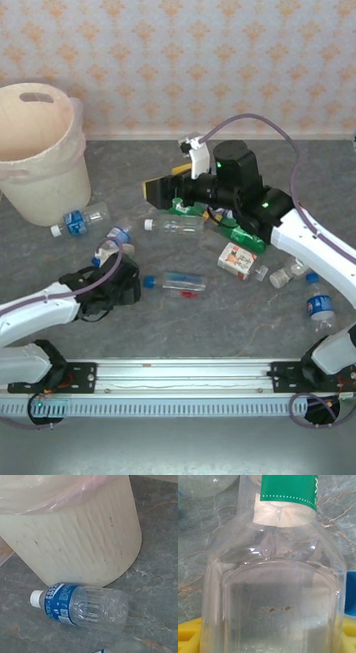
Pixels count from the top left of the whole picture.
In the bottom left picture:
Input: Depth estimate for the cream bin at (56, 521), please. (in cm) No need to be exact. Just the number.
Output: 37
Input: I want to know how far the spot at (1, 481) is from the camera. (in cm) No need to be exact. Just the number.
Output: 30
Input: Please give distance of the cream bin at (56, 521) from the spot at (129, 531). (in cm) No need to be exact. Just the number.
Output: 15
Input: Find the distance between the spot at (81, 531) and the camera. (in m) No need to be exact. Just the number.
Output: 0.40
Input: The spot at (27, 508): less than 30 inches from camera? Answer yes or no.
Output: yes
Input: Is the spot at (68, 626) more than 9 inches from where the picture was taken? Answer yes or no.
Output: yes
